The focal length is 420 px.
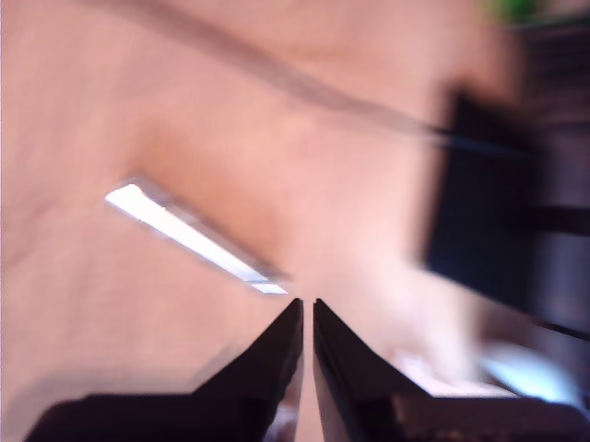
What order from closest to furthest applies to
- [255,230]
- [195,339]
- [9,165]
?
[9,165], [195,339], [255,230]

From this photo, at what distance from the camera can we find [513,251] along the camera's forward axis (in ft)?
1.388

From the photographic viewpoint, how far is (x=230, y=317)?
0.848 ft

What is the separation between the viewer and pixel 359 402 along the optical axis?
71 millimetres

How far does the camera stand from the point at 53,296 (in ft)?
0.683

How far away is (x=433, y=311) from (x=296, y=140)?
0.191m

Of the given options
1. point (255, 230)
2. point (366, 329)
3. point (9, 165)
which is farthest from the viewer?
point (366, 329)

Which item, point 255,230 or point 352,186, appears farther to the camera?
point 352,186

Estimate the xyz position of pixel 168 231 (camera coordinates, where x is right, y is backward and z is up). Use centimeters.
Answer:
(-7.6, -24.2, -0.6)

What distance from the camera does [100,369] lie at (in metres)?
0.217

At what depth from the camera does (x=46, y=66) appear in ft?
0.709

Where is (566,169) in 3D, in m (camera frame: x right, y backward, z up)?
(0.285, -0.452, 0.055)

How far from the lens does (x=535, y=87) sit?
483 millimetres

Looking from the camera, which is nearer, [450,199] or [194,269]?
[194,269]

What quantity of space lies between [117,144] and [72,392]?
0.428ft

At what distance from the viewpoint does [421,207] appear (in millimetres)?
361

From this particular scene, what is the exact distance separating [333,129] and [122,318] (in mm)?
194

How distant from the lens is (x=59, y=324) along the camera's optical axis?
0.685 feet

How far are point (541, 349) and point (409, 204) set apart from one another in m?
0.227

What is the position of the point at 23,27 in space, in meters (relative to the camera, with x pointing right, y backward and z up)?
(-0.140, -0.212, 0.098)

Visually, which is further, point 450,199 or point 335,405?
point 450,199

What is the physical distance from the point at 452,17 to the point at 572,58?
0.149m

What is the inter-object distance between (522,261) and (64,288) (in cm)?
40.8
